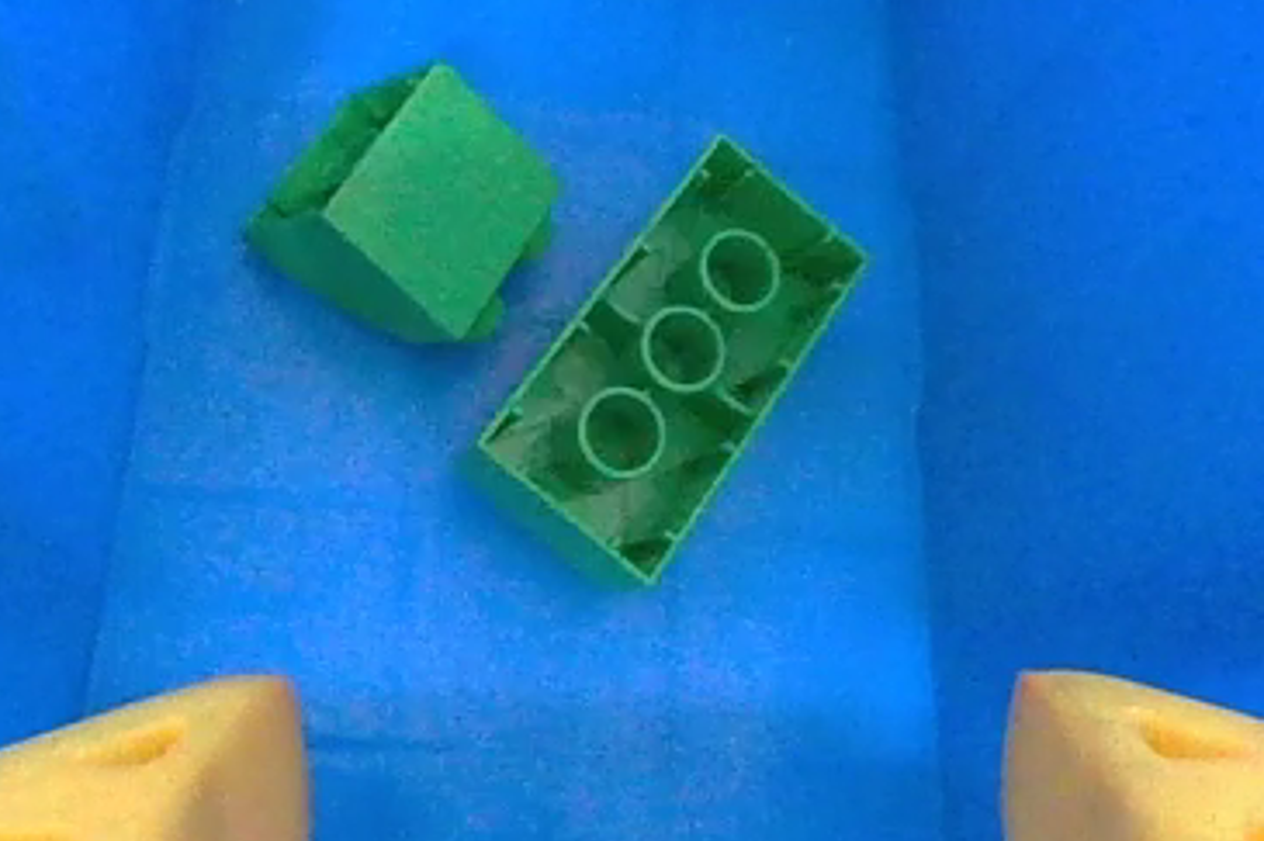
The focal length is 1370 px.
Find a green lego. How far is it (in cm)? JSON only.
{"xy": [618, 437], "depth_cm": 20.5}
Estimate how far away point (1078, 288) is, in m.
0.184
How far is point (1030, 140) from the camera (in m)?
0.202
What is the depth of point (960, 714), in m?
0.203
